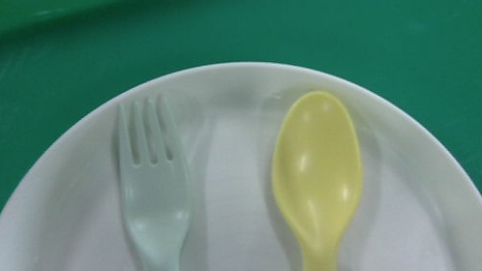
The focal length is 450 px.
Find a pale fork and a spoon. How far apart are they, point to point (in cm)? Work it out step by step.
Pale fork: pixel (156, 201), depth ≈ 16.4 cm
Spoon: pixel (316, 163), depth ≈ 16.5 cm
Offset in the image plane ≈ 6.0 cm
Depth offset = 16.5 - 16.4 = 0.1 cm
Straight-line distance = √(offset in the image plane² + depth offset²) = √(6.0² + 0.1²) = 6.0 cm
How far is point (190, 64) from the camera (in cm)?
18.4
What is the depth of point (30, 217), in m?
0.156
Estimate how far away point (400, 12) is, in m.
0.188
